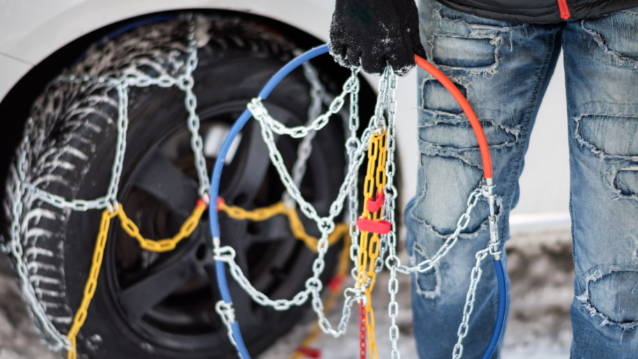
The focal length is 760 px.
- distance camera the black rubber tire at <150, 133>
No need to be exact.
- 1.3 m.
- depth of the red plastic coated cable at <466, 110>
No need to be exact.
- 1.1 m.
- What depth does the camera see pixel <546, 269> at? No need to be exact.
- 1.8 m.
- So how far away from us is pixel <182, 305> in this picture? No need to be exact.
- 1.5 m.
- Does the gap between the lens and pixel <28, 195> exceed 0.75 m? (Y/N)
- Y.
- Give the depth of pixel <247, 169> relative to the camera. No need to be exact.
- 1.4 m.
